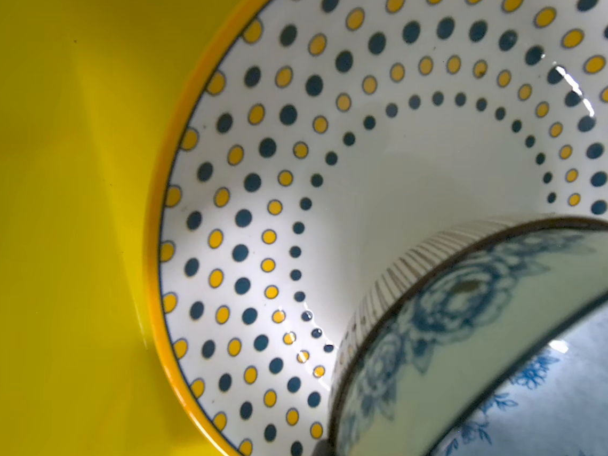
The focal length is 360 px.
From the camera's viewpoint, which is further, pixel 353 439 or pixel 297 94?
pixel 297 94

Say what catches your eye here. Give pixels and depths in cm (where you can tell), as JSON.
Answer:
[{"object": "dotted plate", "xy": [393, 88], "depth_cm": 12.4}, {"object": "striped bowl", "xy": [398, 265]}]

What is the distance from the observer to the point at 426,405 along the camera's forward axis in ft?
0.205

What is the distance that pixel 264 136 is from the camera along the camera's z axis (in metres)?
0.120

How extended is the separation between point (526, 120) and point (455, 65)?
37 mm

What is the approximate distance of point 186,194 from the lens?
0.359 feet

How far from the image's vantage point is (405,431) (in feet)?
0.207

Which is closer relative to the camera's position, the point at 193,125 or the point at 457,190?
the point at 193,125

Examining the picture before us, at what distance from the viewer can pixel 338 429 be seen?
8.3cm

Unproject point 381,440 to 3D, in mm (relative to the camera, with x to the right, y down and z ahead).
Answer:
(15, 39, 67)

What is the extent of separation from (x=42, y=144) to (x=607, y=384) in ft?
0.653

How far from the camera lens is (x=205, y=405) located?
12.5 centimetres

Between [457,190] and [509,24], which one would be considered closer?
[509,24]

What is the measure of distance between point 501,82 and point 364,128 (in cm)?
5.3

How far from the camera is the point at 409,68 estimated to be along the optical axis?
0.122 meters

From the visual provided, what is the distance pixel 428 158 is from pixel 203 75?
0.082 meters

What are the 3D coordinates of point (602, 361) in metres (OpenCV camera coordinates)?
(0.100, 0.042, 0.107)

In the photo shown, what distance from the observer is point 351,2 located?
103 mm
